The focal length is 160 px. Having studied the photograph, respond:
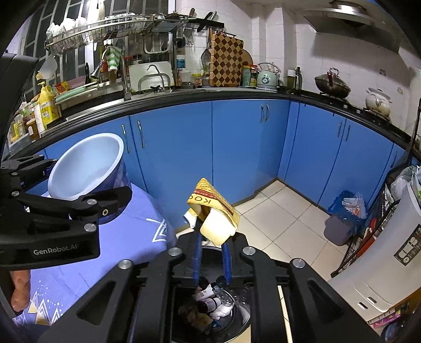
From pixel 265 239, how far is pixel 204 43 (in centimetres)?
150.3

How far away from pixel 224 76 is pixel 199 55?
0.898ft

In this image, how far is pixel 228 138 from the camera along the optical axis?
2.762 feet

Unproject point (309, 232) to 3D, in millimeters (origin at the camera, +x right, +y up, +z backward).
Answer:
(687, -365, -931)

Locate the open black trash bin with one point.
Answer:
(245, 317)

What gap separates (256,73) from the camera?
1.234 meters

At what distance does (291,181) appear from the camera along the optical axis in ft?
4.206

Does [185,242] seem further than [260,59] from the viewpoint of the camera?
No

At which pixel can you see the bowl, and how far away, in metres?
(87, 166), 0.141 metres

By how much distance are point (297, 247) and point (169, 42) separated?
5.280 ft

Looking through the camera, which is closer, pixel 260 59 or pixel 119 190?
pixel 119 190

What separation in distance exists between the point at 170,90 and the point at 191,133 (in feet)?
1.679

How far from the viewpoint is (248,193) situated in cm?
119.6

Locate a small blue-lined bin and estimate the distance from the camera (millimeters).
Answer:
(344,216), 697 millimeters

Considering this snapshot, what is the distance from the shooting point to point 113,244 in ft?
0.812

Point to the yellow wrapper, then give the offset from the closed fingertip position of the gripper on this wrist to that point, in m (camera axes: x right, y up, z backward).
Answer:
[213, 211], offset (0.001, 0.017, 0.032)

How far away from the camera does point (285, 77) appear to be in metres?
1.191

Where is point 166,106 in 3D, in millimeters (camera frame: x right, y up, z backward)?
(-174, 289, -585)

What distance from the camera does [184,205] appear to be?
2.941ft

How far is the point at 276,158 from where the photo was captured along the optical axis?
4.063ft

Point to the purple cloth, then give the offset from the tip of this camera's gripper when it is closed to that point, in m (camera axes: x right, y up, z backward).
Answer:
(126,238), offset (-0.159, -0.074, -0.134)
